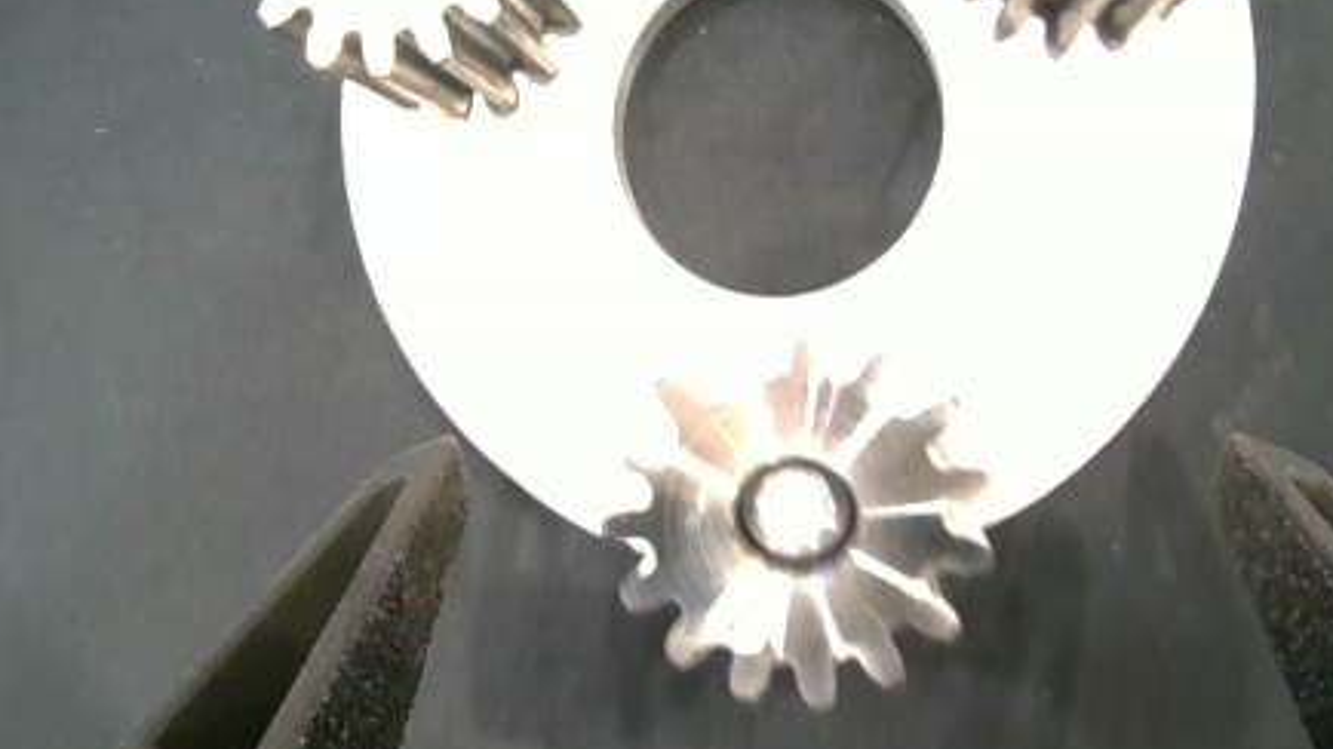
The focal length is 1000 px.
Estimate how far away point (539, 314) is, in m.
0.16
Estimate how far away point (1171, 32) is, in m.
0.14
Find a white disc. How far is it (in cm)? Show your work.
Location: (1030, 299)
Edge pixels: (360, 247), (1227, 247)
Apparent size = 1227 − 360 = 867 px
True size ≈ 13.5 cm
Depth = focal length × true size ÷ apparent size = 1000 × 13.5 ÷ 867 = 15.6 cm
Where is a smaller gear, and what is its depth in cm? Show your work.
Location: (800, 532)
Edge pixels: (741, 698), (864, 370)
Apparent size = √((864 − 741)² + (698 − 370)²) = 350 px
True size ≈ 4.3 cm
Depth = focal length × true size ÷ apparent size = 1000 × 4.3 ÷ 350 = 12.3 cm
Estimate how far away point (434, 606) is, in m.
0.12
